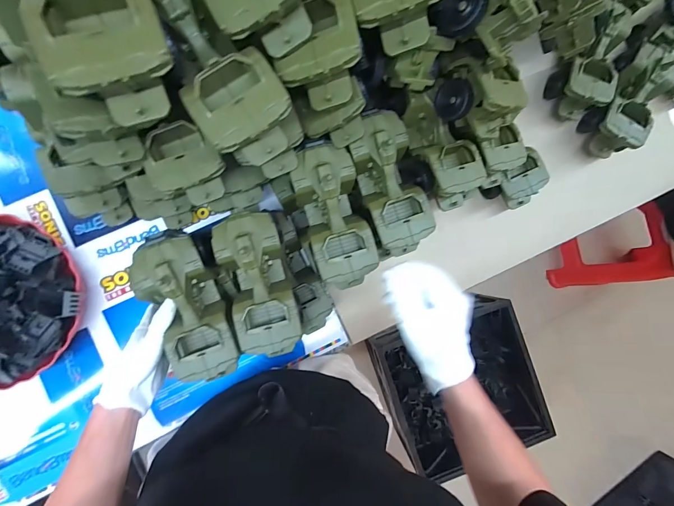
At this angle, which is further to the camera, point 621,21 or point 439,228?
point 439,228

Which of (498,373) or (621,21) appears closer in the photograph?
(621,21)

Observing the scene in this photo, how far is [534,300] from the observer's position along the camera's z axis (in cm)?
133.0

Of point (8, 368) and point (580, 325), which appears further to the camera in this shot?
point (580, 325)

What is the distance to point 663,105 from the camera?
58.6 centimetres

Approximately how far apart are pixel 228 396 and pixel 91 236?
0.341 meters

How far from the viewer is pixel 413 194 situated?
0.411m

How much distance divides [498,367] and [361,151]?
954 mm

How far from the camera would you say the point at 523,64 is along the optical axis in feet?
1.881

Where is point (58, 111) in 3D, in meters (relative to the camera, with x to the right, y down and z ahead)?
(-0.228, -0.115, 0.263)

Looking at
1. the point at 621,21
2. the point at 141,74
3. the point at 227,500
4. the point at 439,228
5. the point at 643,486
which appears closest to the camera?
the point at 141,74

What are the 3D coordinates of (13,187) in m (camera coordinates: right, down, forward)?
(-0.506, -0.102, 0.503)

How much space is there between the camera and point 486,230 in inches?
27.40

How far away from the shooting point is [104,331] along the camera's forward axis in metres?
0.500

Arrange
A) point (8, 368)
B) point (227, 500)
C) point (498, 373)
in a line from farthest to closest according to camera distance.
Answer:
point (498, 373)
point (8, 368)
point (227, 500)

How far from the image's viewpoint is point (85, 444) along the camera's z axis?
32.6cm

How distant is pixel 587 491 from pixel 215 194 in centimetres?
166.8

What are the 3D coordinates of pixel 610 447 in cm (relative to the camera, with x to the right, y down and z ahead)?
(107.3, 76.3, 126.1)

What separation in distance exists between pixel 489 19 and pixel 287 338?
39.4cm

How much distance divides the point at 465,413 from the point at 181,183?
379 mm

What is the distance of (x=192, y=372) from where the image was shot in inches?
15.13

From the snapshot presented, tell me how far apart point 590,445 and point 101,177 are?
176.0 cm

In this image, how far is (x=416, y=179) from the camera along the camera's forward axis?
0.444 meters
